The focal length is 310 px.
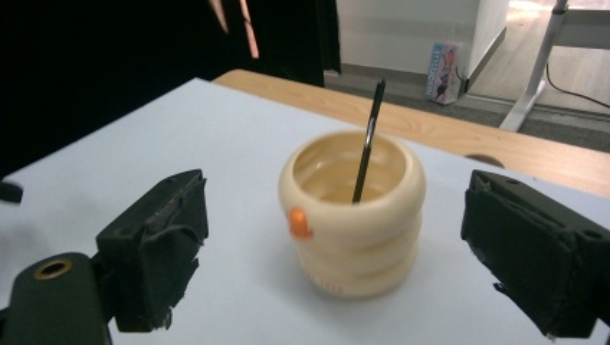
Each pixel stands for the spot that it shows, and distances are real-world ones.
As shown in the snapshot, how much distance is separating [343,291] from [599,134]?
5.000 ft

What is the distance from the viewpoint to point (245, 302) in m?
0.26

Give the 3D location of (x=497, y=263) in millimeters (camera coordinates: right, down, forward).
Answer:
(50, 23, 80)

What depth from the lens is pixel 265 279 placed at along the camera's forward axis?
26.9cm

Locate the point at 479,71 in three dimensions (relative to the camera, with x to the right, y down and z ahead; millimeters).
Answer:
(943, -547, 1661)

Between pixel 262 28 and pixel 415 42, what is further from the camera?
pixel 415 42

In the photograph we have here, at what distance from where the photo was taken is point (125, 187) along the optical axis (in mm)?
397

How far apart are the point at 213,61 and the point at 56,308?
1449 mm

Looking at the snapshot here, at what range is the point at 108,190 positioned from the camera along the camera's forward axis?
0.40m

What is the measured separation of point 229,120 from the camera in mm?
484

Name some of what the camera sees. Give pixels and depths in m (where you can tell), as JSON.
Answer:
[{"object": "small orange knob", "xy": [299, 222], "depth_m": 0.195}, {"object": "thin black stick", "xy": [367, 141]}]

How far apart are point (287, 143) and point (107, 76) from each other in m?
0.92

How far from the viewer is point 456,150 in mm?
379

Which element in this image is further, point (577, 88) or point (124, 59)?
point (577, 88)

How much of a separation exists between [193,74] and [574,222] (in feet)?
4.60

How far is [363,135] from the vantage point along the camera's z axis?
242mm

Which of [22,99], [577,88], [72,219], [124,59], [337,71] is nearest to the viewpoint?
[72,219]

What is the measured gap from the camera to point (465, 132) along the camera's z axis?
0.40 meters
